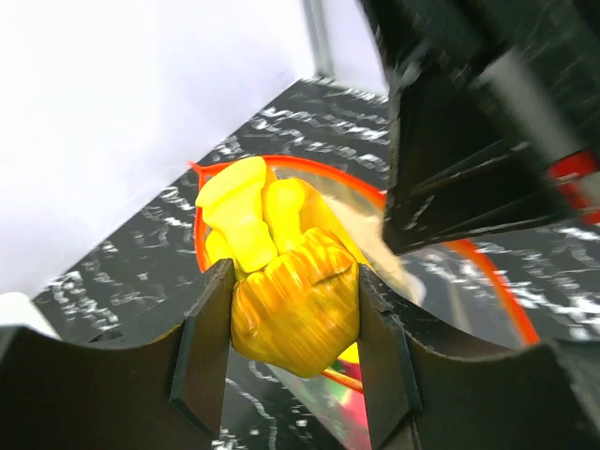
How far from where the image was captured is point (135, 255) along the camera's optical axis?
0.562 metres

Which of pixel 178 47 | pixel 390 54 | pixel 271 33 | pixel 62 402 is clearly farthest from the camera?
pixel 271 33

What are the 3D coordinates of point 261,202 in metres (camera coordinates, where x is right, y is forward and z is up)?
(-0.018, 0.161, 0.011)

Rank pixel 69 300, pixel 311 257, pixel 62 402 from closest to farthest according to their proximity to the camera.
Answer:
1. pixel 62 402
2. pixel 311 257
3. pixel 69 300

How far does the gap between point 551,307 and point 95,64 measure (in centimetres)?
63.1

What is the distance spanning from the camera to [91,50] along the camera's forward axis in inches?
19.03

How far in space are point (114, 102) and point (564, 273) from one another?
621mm

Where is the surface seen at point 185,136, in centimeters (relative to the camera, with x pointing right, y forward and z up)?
(-20.5, 64.3, 16.2)

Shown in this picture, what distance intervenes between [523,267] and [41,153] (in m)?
0.623

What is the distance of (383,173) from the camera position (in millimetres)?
547

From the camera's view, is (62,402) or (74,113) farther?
(74,113)

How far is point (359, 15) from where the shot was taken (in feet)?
2.192

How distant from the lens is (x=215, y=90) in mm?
649

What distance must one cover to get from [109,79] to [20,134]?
0.136m

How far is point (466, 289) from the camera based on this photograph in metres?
0.404

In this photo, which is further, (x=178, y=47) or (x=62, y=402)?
(x=178, y=47)

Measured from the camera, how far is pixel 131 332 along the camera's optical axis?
0.246 feet

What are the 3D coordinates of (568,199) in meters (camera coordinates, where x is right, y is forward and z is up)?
(0.068, 0.091, 0.007)

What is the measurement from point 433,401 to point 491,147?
0.108 metres

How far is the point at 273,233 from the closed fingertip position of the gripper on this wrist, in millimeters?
20

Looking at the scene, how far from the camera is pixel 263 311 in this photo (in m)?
0.100

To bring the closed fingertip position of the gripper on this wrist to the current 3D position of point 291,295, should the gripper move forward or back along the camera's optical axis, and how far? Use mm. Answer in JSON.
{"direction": "back", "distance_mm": 20}

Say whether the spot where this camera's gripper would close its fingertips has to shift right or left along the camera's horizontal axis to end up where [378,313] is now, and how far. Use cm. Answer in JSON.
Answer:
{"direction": "right", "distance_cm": 2.2}

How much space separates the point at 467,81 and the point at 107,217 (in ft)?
2.037

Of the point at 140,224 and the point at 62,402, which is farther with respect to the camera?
the point at 140,224

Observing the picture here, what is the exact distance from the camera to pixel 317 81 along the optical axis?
76.3cm

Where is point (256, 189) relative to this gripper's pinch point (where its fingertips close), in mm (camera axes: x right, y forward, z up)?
(-18, 12, 36)
